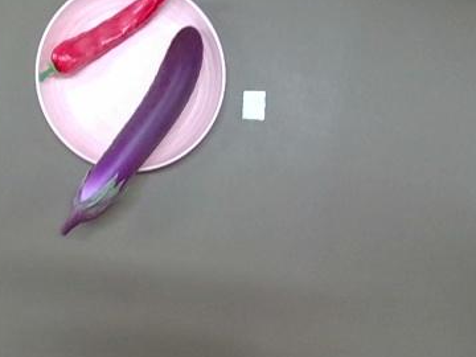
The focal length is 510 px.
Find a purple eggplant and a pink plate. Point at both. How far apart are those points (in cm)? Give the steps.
Purple eggplant: at (143, 132), depth: about 50.6 cm
Pink plate: at (87, 105), depth: about 55.6 cm
Gap across the image: about 7.6 cm
Depth gap = 55.6 - 50.6 = 5.0 cm
Distance = sqrt(gap across the image^2 + depth gap^2) = sqrt(7.6^2 + 5.0^2) = 9.1 cm
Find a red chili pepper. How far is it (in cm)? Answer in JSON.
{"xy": [81, 49], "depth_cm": 52.7}
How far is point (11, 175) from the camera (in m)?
0.568
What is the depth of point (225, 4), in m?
0.552
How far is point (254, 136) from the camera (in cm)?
56.5
